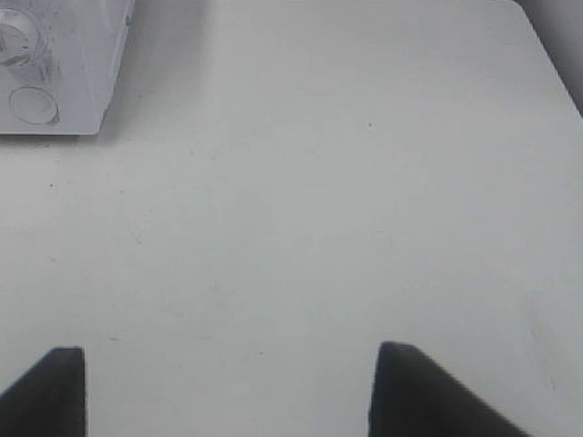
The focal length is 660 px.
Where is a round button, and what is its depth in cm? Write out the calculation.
Pixel: (33, 104)
Endpoints: (11, 105), (56, 105)
Size in pixels = 56 - 11 = 45 px
True size ~ 3.4 cm
Depth = focal length * true size / size in pixels = 660 * 3.4 / 45 = 49.9 cm
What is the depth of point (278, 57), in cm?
62.6
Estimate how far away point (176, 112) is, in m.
0.571
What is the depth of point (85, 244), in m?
0.470
